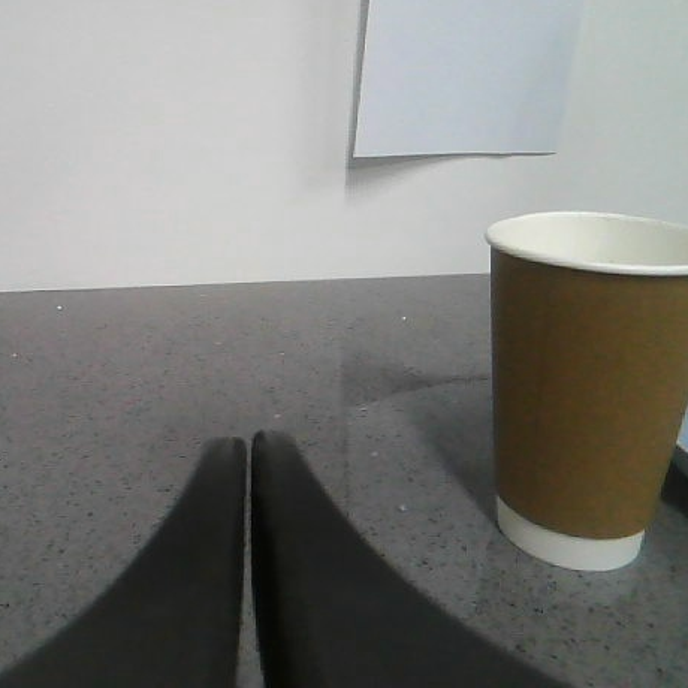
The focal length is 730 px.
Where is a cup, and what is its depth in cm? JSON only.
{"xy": [604, 299], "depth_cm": 25.6}
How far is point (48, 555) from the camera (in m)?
0.306
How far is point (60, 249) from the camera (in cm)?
66.5
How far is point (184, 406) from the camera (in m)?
0.440
